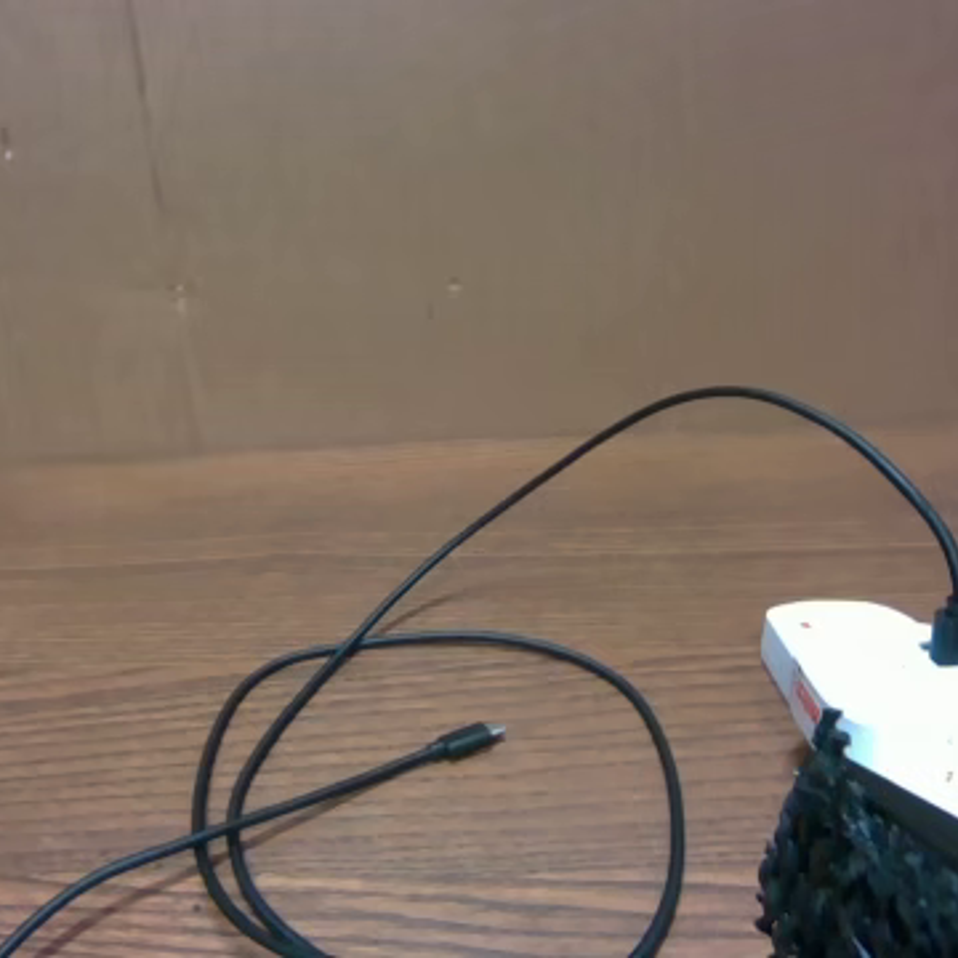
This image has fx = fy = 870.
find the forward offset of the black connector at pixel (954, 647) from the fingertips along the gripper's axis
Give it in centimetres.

16.4 centimetres

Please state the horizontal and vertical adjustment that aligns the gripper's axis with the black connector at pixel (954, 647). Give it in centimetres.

19.2 centimetres right; 9.9 centimetres down

